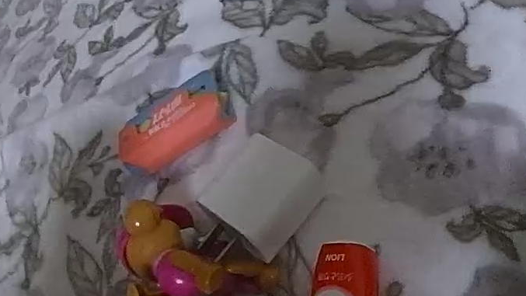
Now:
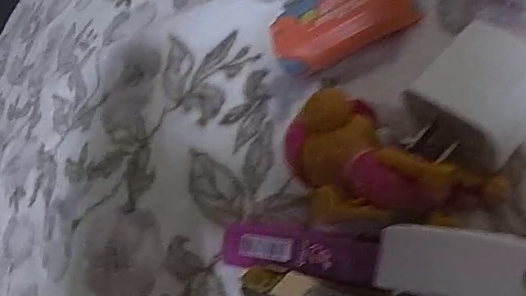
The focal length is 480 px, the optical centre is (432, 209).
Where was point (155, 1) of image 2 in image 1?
[47, 93]
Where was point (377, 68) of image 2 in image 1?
[198, 169]
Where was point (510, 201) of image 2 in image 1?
[285, 287]
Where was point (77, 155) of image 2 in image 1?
out of view
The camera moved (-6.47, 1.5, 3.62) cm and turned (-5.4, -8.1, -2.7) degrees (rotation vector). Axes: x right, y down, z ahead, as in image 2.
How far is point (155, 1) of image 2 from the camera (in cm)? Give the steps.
In image 1: (47, 93)
Lens distortion: too large to triangulate
Depth by eye ≈ 29.0 cm
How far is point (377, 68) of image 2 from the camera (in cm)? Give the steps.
In image 1: (198, 169)
Lens distortion: too large to triangulate
Depth by eye ≈ 20.7 cm
